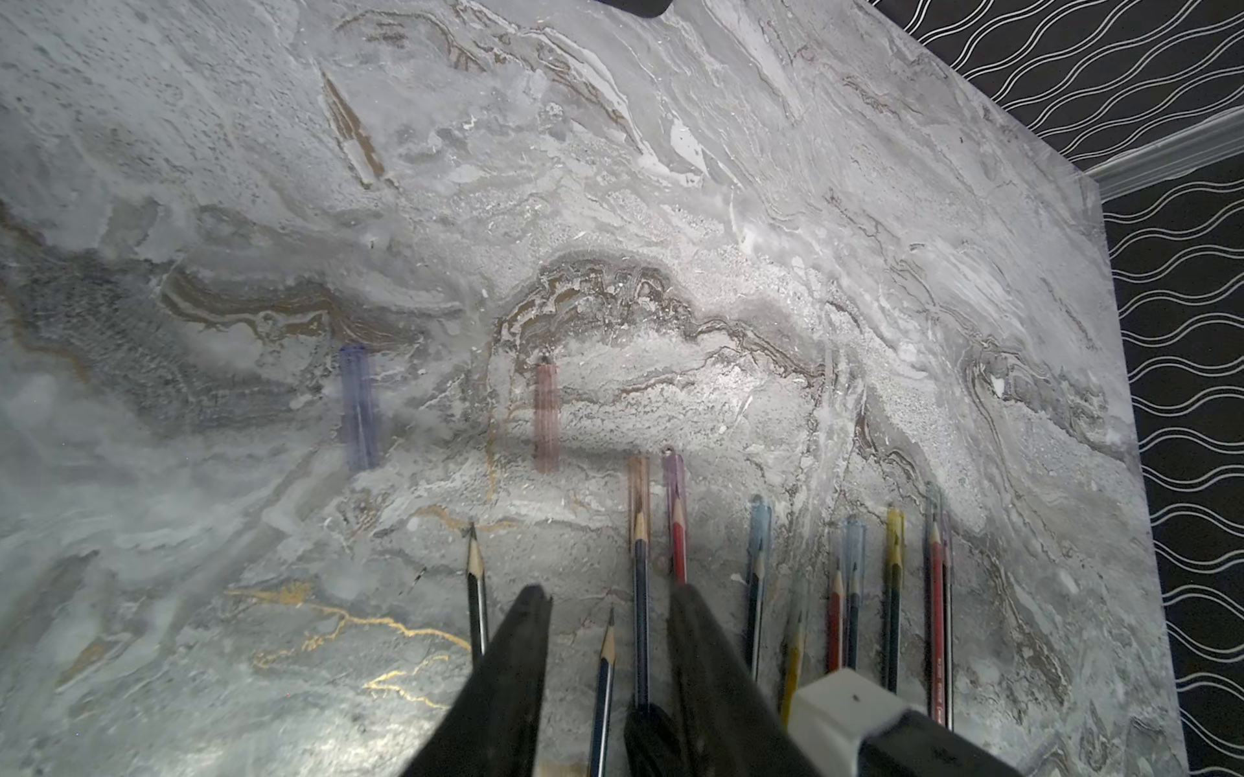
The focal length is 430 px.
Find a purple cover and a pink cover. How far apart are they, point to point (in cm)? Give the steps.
Purple cover: pixel (357, 403), depth: about 17.4 cm
Pink cover: pixel (547, 417), depth: about 20.7 cm
Difference in the image plane: about 7.2 cm
Depth difference = 20.7 - 17.4 = 3.3 cm
Distance = sqrt(difference in the image plane^2 + depth difference^2) = sqrt(7.2^2 + 3.3^2) = 7.9 cm
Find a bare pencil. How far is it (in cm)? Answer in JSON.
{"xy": [605, 673], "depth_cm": 19.9}
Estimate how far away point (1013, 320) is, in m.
0.418
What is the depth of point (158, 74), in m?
0.162
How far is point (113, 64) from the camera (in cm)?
15.7
